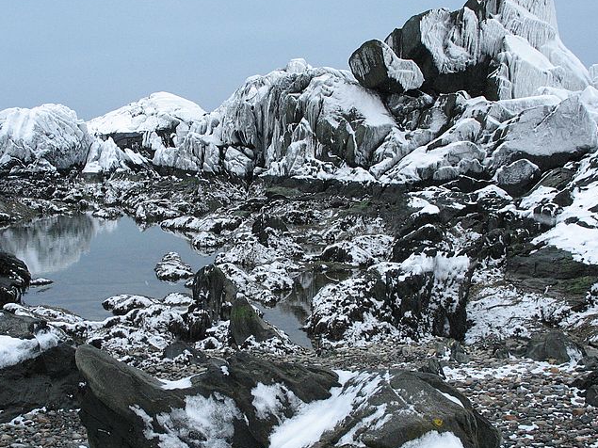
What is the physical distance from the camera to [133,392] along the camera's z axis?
6955 mm

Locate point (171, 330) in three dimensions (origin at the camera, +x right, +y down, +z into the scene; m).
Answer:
(-3.74, 3.14, 17.05)

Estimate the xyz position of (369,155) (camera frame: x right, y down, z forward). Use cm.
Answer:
(580, -561, 4791)

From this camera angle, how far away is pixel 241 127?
66.7 metres

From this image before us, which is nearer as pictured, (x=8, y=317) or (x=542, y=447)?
(x=542, y=447)

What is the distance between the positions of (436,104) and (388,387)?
44604mm

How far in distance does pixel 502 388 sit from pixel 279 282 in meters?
14.6

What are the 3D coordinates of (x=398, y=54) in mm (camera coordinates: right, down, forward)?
(9028, -15382, 52761)

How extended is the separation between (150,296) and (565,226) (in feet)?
54.5

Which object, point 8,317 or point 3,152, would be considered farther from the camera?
point 3,152

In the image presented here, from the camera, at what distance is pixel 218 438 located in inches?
265

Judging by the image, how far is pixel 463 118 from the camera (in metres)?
44.2

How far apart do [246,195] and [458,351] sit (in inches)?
1710

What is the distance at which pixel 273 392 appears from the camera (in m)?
6.89

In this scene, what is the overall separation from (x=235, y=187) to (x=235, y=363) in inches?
2089

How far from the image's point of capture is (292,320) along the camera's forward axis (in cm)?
2008

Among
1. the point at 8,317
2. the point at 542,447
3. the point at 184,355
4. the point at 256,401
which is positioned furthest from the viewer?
the point at 184,355

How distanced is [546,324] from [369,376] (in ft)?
41.2

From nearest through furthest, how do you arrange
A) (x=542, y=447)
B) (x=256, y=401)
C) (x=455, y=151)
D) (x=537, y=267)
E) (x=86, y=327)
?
(x=256, y=401) → (x=542, y=447) → (x=86, y=327) → (x=537, y=267) → (x=455, y=151)

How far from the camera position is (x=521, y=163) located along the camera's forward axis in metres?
35.7

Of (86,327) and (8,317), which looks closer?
(8,317)

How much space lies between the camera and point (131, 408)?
6.82 m

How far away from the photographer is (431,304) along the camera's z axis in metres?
17.1
